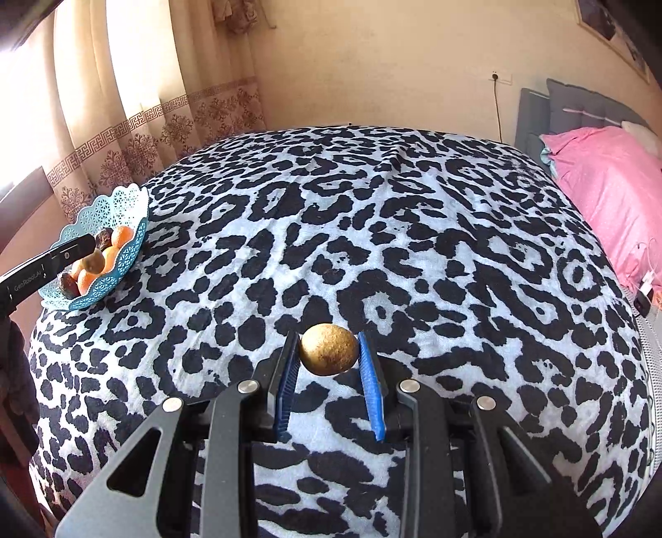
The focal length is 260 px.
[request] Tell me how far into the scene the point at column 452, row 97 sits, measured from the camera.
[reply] approximately 112.6 cm
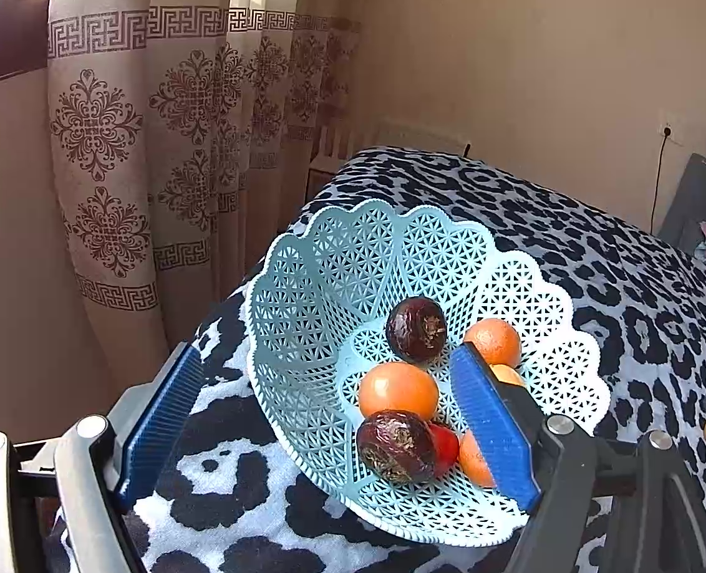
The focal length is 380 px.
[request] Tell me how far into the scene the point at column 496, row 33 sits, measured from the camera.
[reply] approximately 125.1 cm
